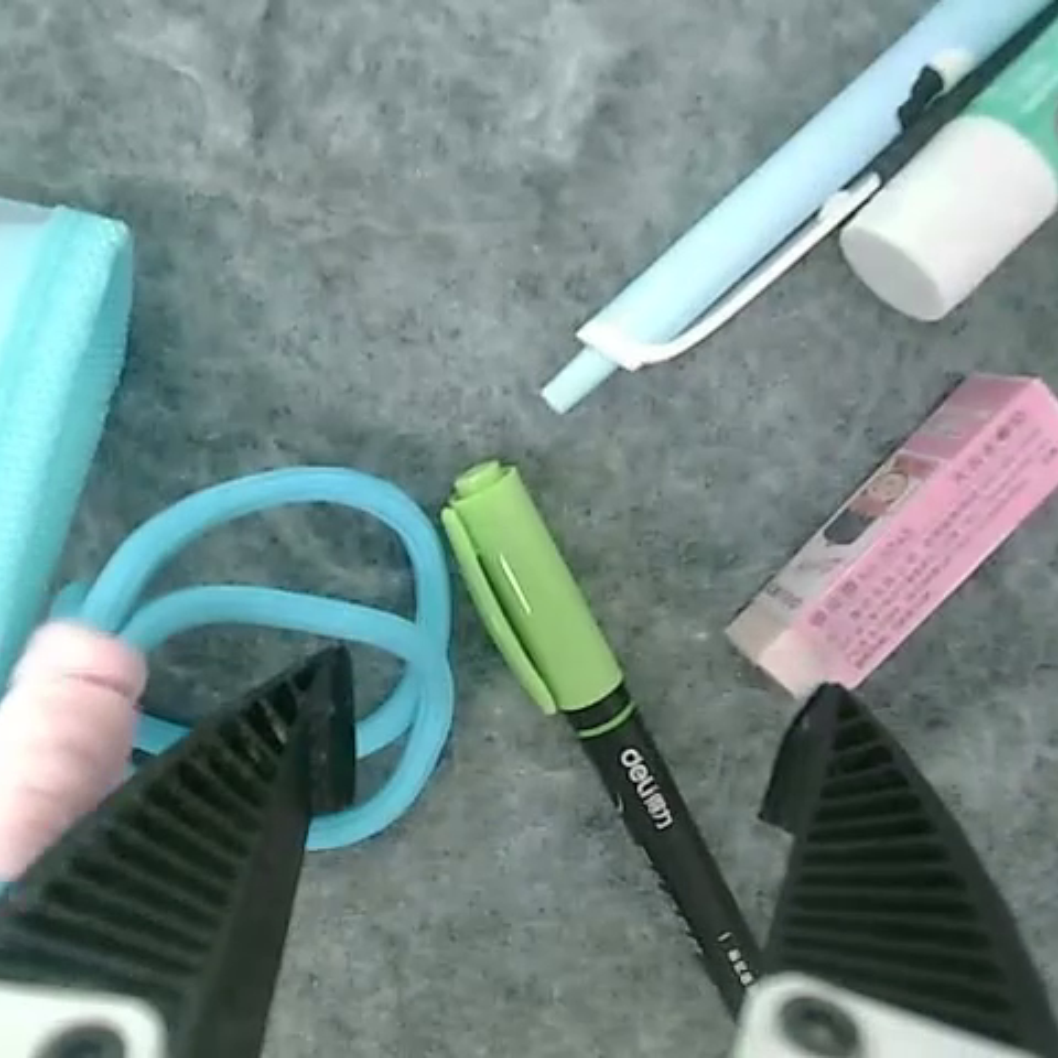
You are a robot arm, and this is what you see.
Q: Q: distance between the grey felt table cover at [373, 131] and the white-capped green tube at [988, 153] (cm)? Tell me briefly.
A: 8.5 cm
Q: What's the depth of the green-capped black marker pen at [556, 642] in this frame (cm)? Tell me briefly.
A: The depth is 15.2 cm.
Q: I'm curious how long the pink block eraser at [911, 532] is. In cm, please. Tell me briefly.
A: Approximately 5.7 cm.
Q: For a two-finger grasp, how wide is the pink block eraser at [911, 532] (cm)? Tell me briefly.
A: 2.0 cm wide.
